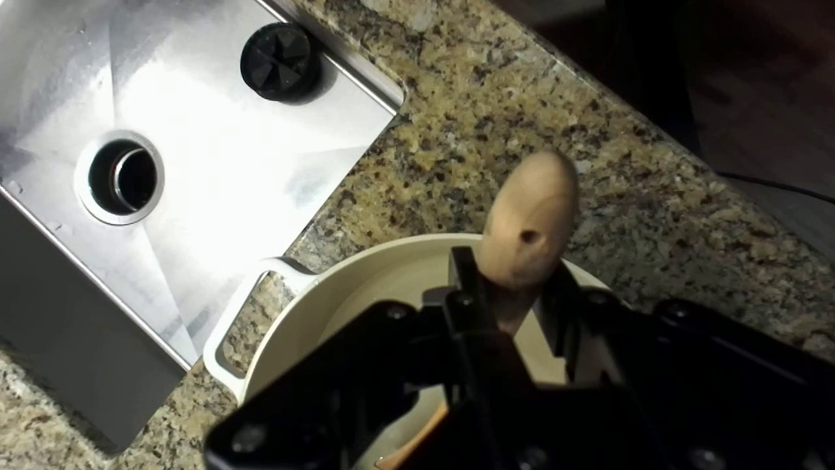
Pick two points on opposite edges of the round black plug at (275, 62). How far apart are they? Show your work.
True size ≈ 8.7 cm
Edge pixels: (240, 62), (320, 62)
Size in pixels = 320 - 240 = 80 px
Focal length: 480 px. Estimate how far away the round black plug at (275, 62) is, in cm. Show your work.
Depth = focal length × true size / size in pixels = 480 × 8.7 / 80 = 52.2 cm
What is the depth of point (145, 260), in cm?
56.2
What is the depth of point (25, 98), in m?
0.580
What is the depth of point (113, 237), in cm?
56.7
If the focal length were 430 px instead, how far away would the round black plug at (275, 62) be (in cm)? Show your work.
Depth = focal length × true size / size in pixels = 430 × 8.7 / 80 = 46.8 cm
